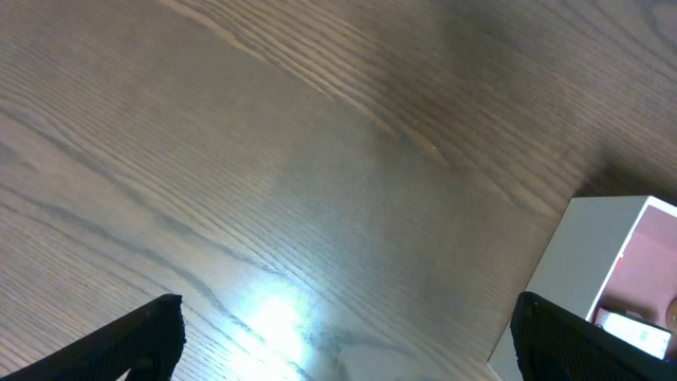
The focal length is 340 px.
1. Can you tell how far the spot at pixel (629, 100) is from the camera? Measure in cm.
34.5 cm
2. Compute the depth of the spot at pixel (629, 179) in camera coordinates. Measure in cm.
34.2 cm
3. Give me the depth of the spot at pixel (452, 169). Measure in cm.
34.7 cm
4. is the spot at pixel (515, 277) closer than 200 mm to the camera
no
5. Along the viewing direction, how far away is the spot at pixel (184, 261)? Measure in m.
0.352 m
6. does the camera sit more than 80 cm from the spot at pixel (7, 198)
no
